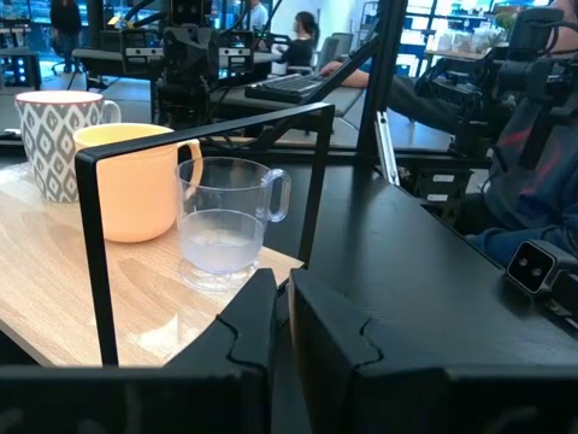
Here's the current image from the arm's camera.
Question: how much left or right till im lined up with the yellow mug at (x=142, y=182)
Answer: Left: 9.7 centimetres.

Question: How far am I from the white mug at (x=58, y=139), measured at the fingertips?
Answer: ~35.3 centimetres.

Question: What forward distance along the tool axis separates the fingertips from the yellow mug at (x=142, y=182)?
Answer: ~21.6 centimetres.

